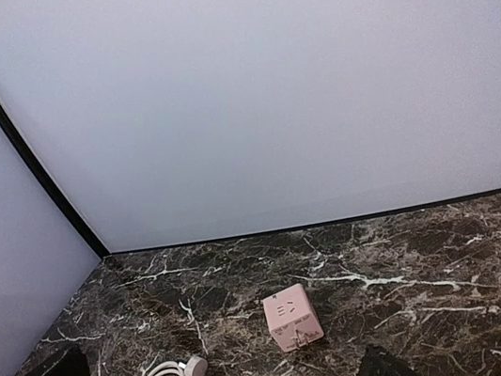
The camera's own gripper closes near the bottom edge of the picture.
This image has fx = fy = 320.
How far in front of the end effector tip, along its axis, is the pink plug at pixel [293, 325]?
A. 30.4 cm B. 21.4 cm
B
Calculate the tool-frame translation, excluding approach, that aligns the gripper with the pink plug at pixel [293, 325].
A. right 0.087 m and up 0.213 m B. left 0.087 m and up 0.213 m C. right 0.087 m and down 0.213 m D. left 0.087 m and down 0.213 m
C
